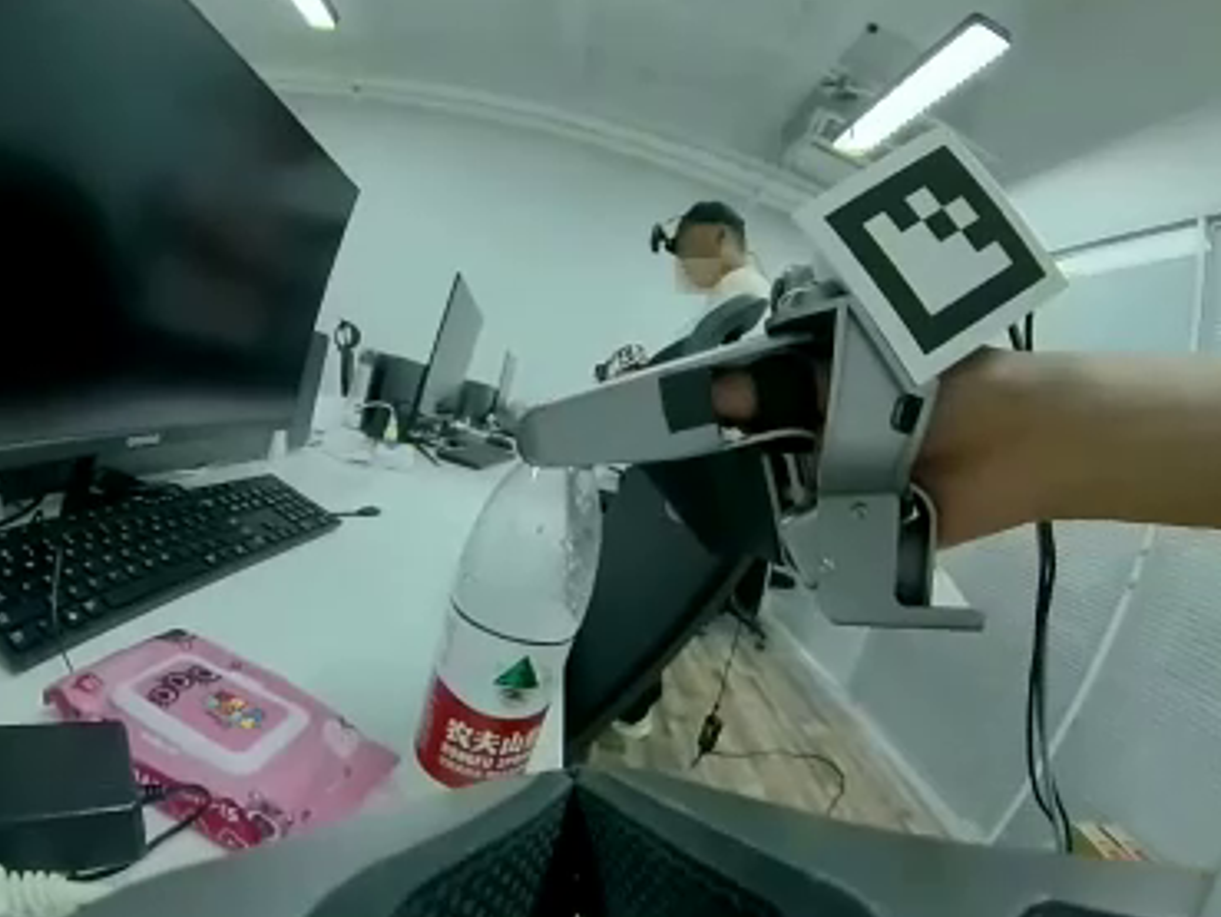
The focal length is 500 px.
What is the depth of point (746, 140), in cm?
288.2
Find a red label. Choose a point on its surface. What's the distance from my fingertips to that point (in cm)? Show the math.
Where the fingertips would meet: at (599, 765), depth: about 11.0 cm
Red label: at (468, 746), depth: about 22.6 cm
Forward = object depth - fingertip depth = 22.6 - 11.0 = 11.6 cm
Right of the fingertips: about -5.4 cm
Down from the fingertips: about 4.7 cm
Total distance = sqrt(forward^2 + right^2 + down^2) = sqrt(11.6^2 + (-5.4)^2 + 4.7^2) = 13.6 cm
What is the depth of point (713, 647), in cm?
274.4
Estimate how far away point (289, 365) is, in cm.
62.1
